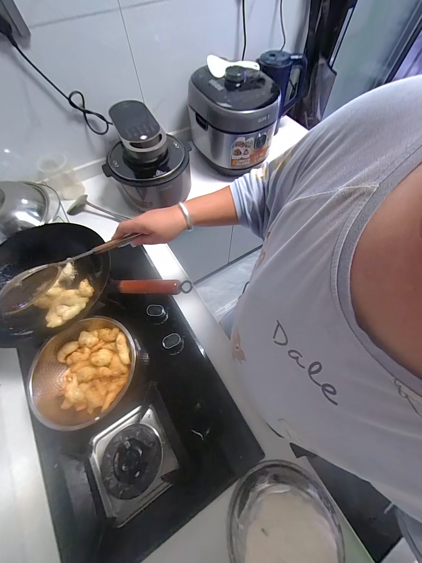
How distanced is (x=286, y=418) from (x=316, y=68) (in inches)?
50.93

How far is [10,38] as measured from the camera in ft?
1.75

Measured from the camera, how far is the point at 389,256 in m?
0.16

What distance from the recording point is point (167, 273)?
664 millimetres

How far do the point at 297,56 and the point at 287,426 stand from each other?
120.2 cm

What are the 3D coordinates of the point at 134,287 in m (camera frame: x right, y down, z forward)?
(-0.168, 0.014, 0.452)

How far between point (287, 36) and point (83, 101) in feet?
2.66

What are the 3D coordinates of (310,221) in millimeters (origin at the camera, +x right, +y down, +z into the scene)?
(103, -62, 211)

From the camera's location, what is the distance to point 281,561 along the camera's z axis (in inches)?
14.63

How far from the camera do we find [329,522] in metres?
0.41

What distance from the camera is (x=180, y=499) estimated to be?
0.43 m

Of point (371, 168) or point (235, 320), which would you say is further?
point (235, 320)

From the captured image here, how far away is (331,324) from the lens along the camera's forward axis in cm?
19.9

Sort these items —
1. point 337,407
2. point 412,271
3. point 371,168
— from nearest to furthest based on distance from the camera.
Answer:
point 412,271, point 371,168, point 337,407

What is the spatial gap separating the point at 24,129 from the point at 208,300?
122.1 cm

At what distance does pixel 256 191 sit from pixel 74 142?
85.3 centimetres

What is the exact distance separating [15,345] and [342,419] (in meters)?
0.67

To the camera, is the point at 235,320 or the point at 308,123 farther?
the point at 308,123

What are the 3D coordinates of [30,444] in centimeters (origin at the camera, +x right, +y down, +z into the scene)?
(-46.0, 41.7, 52.2)

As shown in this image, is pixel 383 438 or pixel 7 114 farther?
pixel 7 114

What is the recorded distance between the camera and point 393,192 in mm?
158

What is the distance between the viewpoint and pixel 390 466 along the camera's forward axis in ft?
0.59

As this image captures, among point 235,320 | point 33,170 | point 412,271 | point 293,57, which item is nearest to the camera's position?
point 412,271
